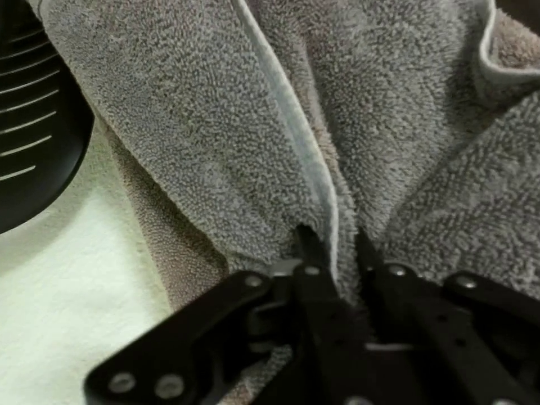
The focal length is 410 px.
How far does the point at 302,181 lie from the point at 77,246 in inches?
14.51

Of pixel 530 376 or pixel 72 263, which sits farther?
pixel 72 263

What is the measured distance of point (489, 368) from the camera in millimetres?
79

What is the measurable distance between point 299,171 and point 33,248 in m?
0.440

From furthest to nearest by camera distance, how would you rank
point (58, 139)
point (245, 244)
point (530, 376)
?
point (58, 139) → point (245, 244) → point (530, 376)

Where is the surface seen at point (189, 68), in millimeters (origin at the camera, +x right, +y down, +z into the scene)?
(-35, -57, 177)

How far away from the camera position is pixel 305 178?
16.4 centimetres

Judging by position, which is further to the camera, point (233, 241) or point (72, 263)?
point (72, 263)

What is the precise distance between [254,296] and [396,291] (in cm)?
4.0

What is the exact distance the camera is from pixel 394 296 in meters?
0.116

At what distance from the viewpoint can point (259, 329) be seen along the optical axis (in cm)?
12.0

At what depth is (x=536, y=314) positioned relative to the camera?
0.107m

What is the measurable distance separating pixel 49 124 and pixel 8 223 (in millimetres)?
105

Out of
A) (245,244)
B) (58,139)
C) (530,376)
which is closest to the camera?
(530,376)

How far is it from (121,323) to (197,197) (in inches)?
10.63

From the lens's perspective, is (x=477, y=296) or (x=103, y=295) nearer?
(x=477, y=296)

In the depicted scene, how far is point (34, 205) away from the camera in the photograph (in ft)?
1.245

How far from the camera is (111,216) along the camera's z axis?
1.459 ft

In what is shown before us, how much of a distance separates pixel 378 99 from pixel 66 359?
39.0 centimetres

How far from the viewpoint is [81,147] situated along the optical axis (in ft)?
1.350

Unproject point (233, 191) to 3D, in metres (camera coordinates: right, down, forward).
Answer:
(-0.016, -0.005, 0.174)

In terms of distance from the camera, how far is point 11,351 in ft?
1.432

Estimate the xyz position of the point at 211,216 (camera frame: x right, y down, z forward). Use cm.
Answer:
(-2.5, 0.6, 17.4)
